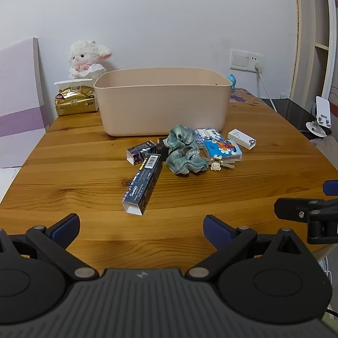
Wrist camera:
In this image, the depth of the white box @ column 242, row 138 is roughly 375 mm.
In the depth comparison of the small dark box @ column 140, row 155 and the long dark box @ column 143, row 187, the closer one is the long dark box.
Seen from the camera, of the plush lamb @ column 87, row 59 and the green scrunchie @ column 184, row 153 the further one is the plush lamb.
